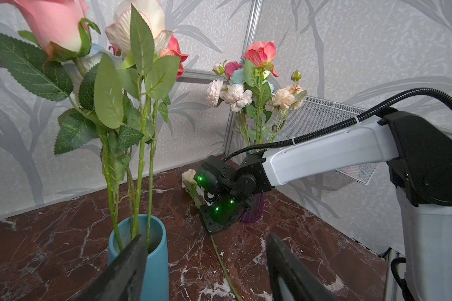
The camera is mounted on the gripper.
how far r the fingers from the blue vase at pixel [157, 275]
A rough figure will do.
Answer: approx 19cm
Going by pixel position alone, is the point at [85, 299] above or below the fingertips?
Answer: below
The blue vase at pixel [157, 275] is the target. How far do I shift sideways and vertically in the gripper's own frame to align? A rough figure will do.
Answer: 6cm left, 16cm down
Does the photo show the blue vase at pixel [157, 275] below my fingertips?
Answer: yes
